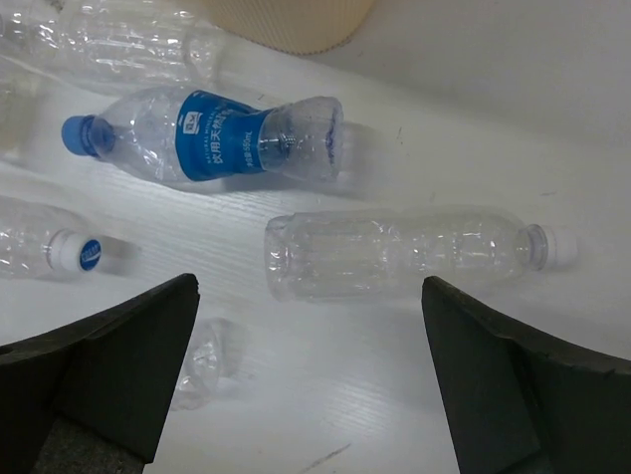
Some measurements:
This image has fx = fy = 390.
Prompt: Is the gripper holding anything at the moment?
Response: No, its fingers are open and it doesn't appear to be holding anything.

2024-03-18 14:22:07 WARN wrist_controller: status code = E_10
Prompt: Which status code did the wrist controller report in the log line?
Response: The wrist controller reported status code E_10.

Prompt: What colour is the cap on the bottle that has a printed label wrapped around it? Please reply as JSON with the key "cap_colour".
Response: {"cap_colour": "blue"}

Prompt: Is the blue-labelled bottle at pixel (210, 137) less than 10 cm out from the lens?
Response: Nope.

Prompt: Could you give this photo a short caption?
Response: Several clear plastic bottles lie scattered on a white surface.

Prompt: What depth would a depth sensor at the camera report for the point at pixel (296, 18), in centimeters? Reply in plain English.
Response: In this image, the depth of the point at pixel (296, 18) is roughly 25.6 cm.

